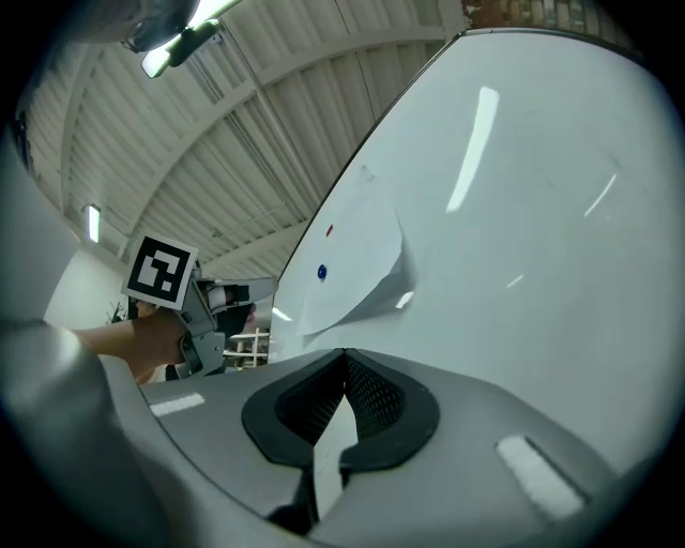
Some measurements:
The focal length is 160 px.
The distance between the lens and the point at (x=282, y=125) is 1.00 meters.
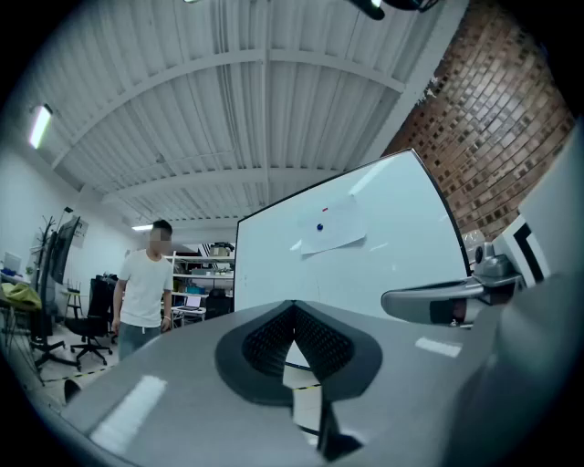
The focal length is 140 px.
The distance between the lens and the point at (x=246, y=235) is 0.89 meters.
